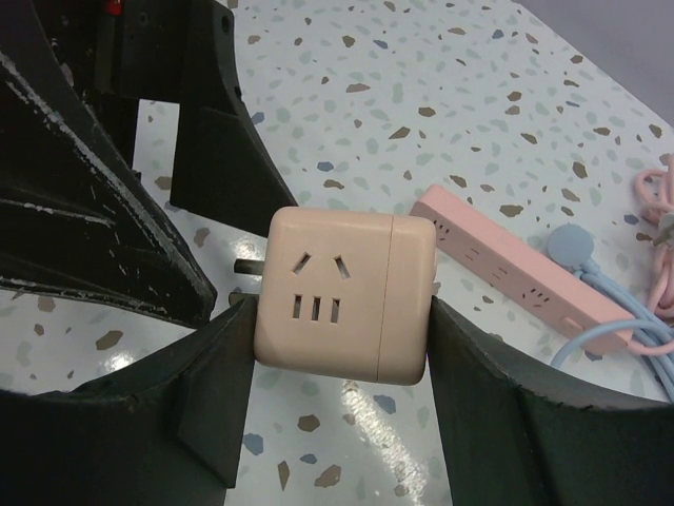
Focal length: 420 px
Query: Need depth of the pink power strip at <506, 258> from the camera. I need it in centimeters. Leave out the unit.
Result: 33.4
Query: farther from camera: the peach cube plug at <347, 292> or the spot at <129, 377>?
Result: peach cube plug at <347, 292>
Query: Is the spot at <312, 376> in excess of 20 centimeters from the lens? True or false?
Result: True.
Query: What's the distance between the spot at <312, 376> and the pink power strip at <506, 258>, in centimeters? Leave out the unit.
Result: 18.1
Query: Give me the range from the camera to the spot at <308, 104>. I need it in centimeters. Leave out the unit.
Result: 43.3
